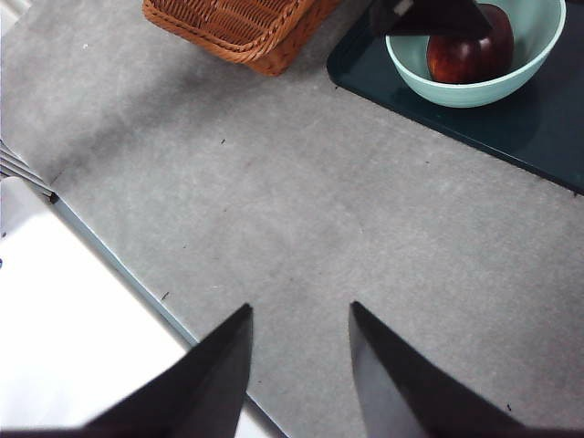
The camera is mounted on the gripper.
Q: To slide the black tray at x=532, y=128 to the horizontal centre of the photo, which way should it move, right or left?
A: left
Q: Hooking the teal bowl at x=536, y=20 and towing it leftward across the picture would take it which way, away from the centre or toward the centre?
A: toward the centre
